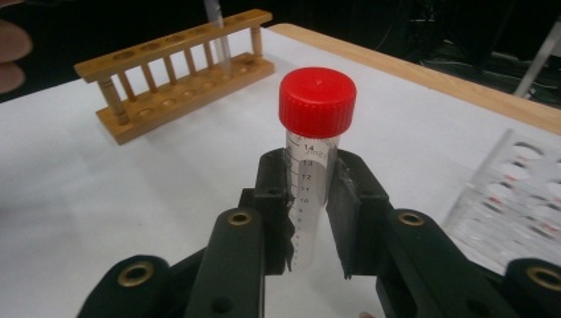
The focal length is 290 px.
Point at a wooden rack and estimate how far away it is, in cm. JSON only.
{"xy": [132, 115], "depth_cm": 34.3}
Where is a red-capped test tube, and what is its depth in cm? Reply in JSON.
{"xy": [318, 89], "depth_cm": 6.4}
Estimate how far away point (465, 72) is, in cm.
169.0
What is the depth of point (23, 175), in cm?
29.7
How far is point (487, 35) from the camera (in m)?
1.368
